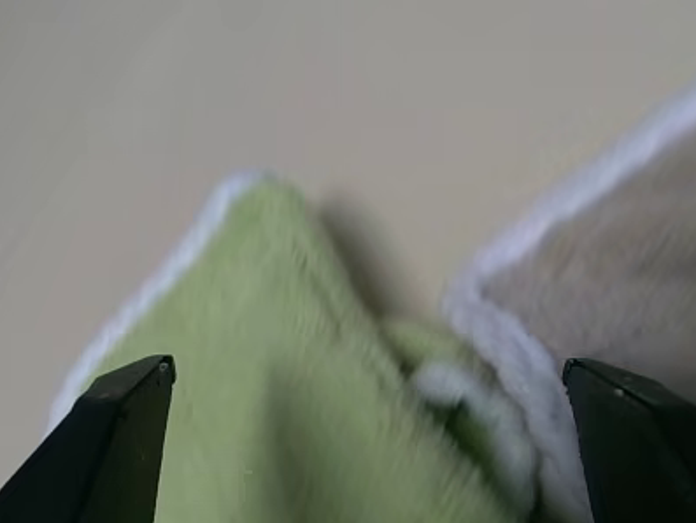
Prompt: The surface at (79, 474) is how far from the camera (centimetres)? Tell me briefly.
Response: The surface at (79, 474) sits about 8.0 cm away.

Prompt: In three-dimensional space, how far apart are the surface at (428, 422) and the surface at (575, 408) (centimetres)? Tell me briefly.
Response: ~3.1 cm

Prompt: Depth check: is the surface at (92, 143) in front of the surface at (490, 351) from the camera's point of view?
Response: nope

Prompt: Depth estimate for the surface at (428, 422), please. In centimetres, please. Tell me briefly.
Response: Somewhere near 13.8 cm.

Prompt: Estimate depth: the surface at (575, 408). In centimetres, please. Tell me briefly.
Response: Roughly 11.7 cm from the viewpoint.

